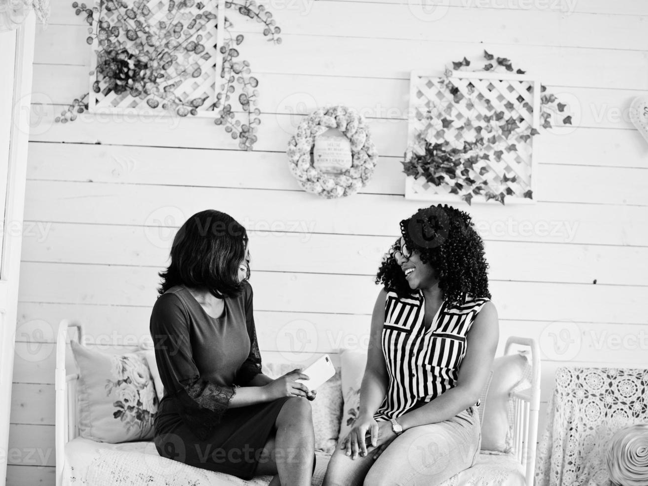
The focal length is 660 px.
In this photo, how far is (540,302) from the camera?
2494 millimetres

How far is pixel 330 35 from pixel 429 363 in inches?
51.8

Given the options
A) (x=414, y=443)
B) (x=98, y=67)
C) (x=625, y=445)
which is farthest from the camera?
(x=98, y=67)

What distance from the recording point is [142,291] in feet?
8.03

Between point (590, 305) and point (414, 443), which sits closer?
point (414, 443)

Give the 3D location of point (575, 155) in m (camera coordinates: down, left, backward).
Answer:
(-0.34, -0.97, -2.52)

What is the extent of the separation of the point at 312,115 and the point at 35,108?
3.39ft

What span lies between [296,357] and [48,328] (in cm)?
92

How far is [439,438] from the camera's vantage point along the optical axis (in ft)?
5.64

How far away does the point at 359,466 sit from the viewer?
1689 mm

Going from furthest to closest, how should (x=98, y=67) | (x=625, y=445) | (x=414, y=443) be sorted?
1. (x=98, y=67)
2. (x=625, y=445)
3. (x=414, y=443)

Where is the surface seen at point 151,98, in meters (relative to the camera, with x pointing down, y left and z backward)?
(-0.53, 0.63, -2.43)

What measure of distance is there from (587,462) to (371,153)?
1.30 meters

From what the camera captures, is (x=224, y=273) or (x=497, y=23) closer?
(x=224, y=273)

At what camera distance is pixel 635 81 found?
2534 mm

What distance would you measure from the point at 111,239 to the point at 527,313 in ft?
5.22

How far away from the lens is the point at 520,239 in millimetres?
2499

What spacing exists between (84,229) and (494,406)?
62.6 inches

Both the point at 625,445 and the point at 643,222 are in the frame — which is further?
the point at 643,222

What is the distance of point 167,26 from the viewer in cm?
246

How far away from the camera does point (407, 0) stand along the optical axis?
98.7 inches

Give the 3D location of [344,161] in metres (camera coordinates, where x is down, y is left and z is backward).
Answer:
(-0.30, -0.07, -2.39)

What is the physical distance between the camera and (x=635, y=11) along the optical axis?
2.54 m
